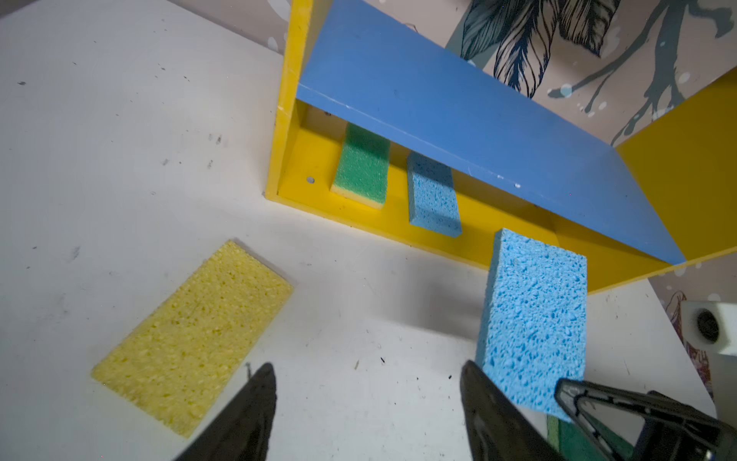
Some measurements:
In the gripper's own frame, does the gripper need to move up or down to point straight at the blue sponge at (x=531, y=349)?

In gripper coordinates, pointing straight at the blue sponge at (x=531, y=349) requires the gripper to move down.

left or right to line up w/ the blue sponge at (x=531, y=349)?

My answer: right.

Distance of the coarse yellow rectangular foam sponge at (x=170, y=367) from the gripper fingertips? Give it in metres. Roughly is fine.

Distance is 0.17 metres.

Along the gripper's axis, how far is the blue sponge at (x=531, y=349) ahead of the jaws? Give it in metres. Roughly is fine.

Estimated 0.07 metres.

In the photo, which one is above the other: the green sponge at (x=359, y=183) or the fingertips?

The green sponge at (x=359, y=183) appears above the fingertips in the photo.

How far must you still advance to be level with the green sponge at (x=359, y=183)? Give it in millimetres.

About 248 millimetres along the axis.

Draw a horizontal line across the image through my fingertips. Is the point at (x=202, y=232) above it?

Yes.

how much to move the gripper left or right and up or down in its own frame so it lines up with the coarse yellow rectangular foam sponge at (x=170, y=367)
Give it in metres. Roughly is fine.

Move 0.14 metres to the left and 0.08 metres down.

